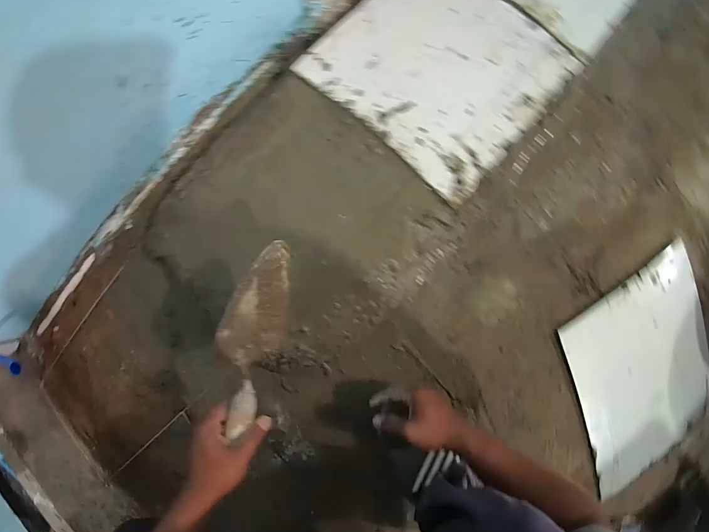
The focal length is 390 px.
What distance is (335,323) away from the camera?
1.954 ft

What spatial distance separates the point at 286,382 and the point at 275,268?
25.5cm

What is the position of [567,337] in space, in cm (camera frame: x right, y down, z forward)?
(36.3, 11.1, 57.4)

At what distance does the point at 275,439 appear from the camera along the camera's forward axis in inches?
24.96

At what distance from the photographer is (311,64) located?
58.5 centimetres

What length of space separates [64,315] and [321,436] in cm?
60.3

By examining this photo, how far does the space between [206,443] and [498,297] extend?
1.584 feet

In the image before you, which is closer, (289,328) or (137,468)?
(289,328)

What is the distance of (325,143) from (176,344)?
448 mm

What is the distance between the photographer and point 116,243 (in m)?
0.659

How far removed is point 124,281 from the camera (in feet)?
2.196

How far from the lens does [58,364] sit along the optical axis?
0.683 meters

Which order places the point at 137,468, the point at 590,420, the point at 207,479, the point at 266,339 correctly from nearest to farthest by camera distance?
the point at 207,479
the point at 266,339
the point at 590,420
the point at 137,468

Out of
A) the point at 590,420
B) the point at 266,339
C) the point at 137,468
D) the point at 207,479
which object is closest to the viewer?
the point at 207,479

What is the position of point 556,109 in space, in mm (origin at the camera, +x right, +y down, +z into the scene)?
(357, -264, 563)

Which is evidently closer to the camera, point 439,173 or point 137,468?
point 439,173

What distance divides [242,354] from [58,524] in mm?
561

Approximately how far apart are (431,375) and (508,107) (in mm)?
451

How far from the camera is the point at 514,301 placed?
1.969 feet

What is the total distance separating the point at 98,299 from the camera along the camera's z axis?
0.658 m

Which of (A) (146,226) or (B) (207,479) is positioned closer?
(B) (207,479)

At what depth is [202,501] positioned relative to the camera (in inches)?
14.24

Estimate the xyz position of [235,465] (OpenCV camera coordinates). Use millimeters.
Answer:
(-130, 233, 395)
